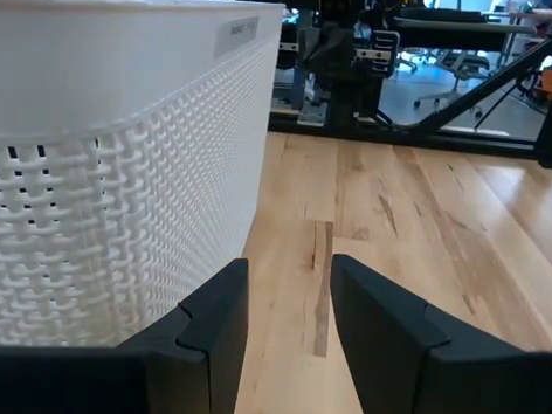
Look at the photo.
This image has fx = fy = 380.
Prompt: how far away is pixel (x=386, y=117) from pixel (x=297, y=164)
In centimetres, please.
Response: 24.1 cm

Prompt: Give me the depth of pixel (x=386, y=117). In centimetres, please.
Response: 69.1 cm

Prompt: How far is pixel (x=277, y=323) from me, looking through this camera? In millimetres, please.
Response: 284 mm

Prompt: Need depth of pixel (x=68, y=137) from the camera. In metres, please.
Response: 0.079 m

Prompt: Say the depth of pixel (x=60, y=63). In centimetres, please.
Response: 7.2 cm

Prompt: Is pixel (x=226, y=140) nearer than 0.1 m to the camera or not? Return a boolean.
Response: False

